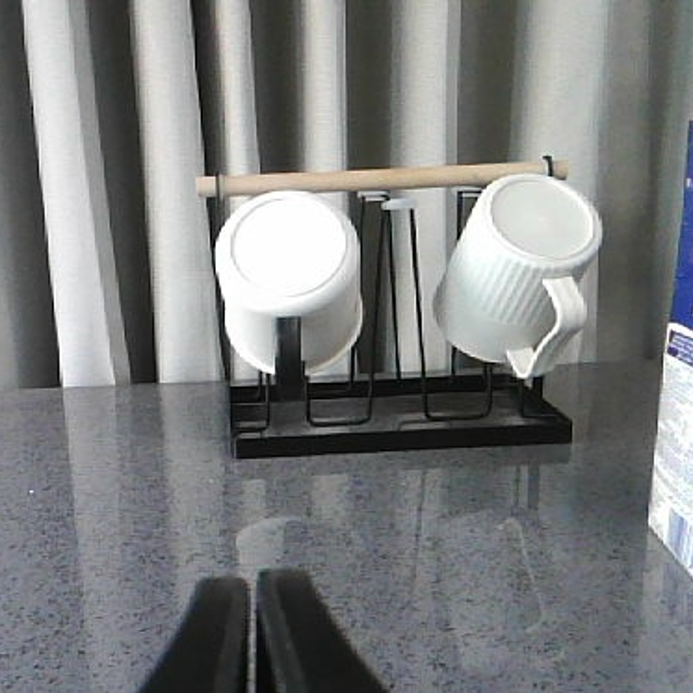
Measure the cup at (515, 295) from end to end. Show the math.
True size ~ 11.7 cm
Opposite edges: (486, 360), (565, 184)
Apparent size = sqrt((565 - 486)**2 + (360 - 184)**2) = 193 px
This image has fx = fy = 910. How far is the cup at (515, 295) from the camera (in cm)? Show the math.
Depth = focal length * true size / apparent size = 910 * 11.7 / 193 = 55.2 cm
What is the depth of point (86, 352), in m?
0.770
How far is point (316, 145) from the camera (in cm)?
73.1
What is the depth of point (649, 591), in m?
0.410
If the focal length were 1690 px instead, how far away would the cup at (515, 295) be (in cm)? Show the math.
Depth = focal length * true size / apparent size = 1690 * 11.7 / 193 = 102.5 cm
